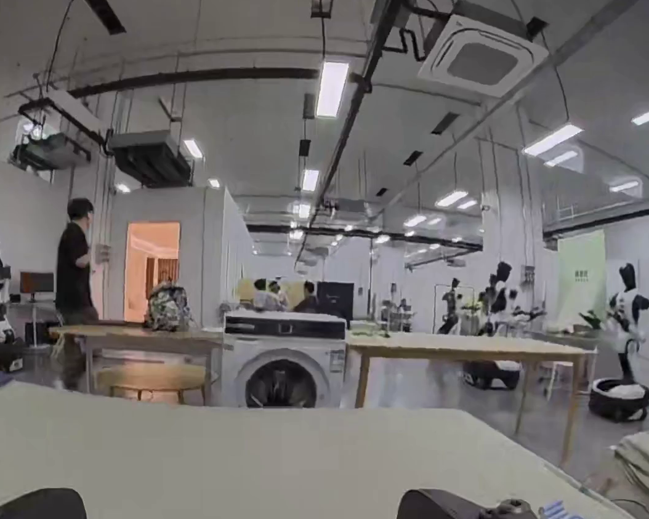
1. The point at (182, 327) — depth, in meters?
Approx. 1.750 m
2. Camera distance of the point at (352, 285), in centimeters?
Approx. 854.9 cm
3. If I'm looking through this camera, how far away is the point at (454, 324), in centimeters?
Approx. 666.1 cm
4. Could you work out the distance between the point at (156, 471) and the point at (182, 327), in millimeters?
Approx. 1267 mm
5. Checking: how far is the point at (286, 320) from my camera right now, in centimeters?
Approx. 161.7 cm
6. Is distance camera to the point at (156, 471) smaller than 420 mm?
Nope
